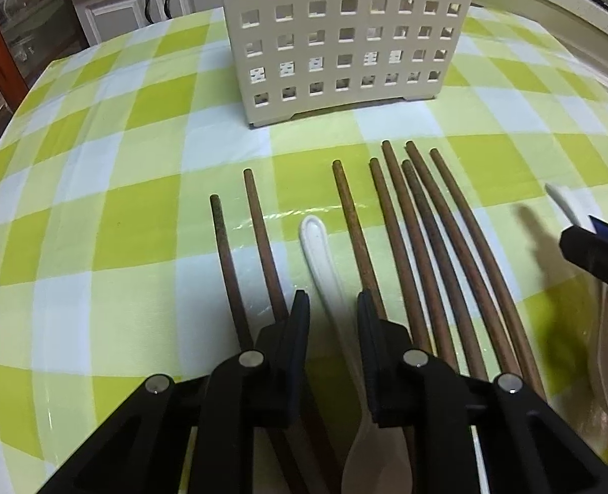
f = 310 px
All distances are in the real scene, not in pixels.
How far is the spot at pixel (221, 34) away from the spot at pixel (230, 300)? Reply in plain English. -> The distance is about 0.276 m.
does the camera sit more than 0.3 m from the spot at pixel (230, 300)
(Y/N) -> N
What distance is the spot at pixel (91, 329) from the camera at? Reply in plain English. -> The spot at pixel (91, 329) sits about 0.137 m away.
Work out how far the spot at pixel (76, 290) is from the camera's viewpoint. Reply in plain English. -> It's 0.146 m away.
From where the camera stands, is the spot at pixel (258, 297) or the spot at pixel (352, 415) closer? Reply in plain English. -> The spot at pixel (352, 415) is closer to the camera.
